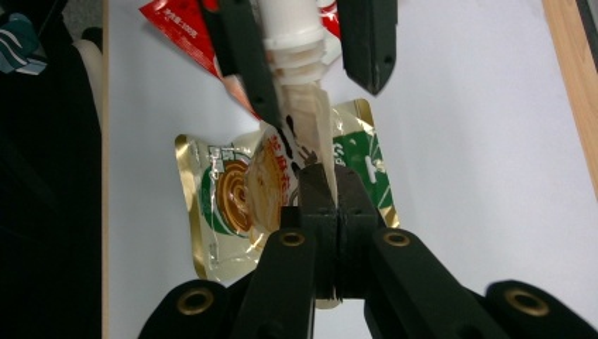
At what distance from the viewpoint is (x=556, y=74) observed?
14.38 inches

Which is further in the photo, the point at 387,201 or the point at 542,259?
the point at 542,259

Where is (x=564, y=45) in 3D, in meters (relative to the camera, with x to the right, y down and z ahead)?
(0.353, -0.163, 0.403)

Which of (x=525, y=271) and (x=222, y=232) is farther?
(x=525, y=271)

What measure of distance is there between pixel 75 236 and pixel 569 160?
1.637 ft

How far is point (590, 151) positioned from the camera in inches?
14.80

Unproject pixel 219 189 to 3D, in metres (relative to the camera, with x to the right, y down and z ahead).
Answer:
(-0.064, 0.017, 0.248)

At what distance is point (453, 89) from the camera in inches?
13.11

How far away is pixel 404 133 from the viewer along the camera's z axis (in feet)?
1.019

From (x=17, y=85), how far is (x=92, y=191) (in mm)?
109

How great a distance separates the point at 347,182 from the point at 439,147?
0.847 feet

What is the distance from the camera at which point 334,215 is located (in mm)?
77

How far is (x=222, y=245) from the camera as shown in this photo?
9.67 inches

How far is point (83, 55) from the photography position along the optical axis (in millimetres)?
291

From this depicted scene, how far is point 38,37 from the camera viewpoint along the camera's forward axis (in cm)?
27.6

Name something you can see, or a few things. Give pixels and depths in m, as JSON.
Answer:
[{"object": "spouted pouch", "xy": [310, 133], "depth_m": 0.103}, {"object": "red packet", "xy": [175, 27], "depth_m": 0.275}]

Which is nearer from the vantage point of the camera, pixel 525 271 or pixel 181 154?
pixel 181 154
